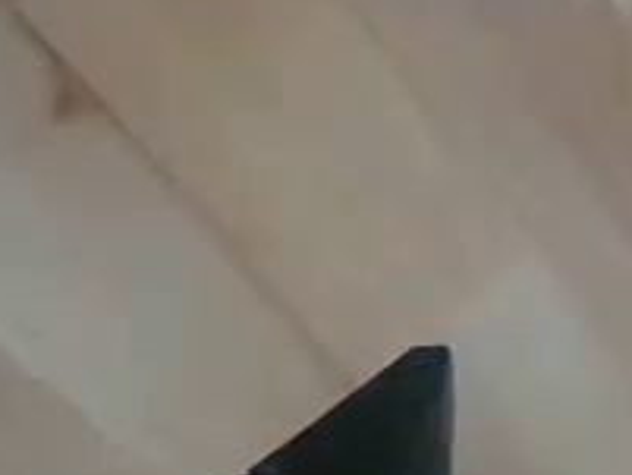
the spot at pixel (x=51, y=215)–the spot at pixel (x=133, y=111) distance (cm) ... 2.5
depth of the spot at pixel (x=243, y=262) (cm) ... 21.1
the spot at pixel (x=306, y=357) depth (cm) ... 22.1
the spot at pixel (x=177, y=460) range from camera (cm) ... 22.4
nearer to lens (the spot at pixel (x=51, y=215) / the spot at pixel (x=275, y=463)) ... spot at pixel (x=275, y=463)
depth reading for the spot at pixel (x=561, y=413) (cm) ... 23.6
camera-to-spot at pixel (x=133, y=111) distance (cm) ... 19.8
